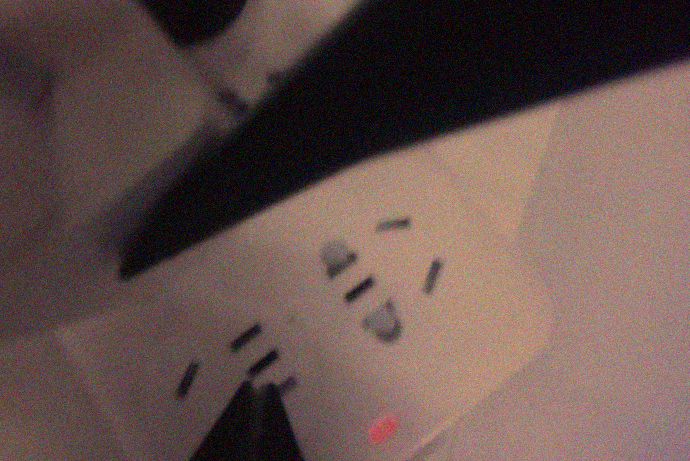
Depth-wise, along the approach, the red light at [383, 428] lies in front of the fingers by 1 inch.
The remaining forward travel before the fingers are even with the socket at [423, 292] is 2 inches.
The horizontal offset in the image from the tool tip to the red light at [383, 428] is 1 inch right.
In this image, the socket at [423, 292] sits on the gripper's right.
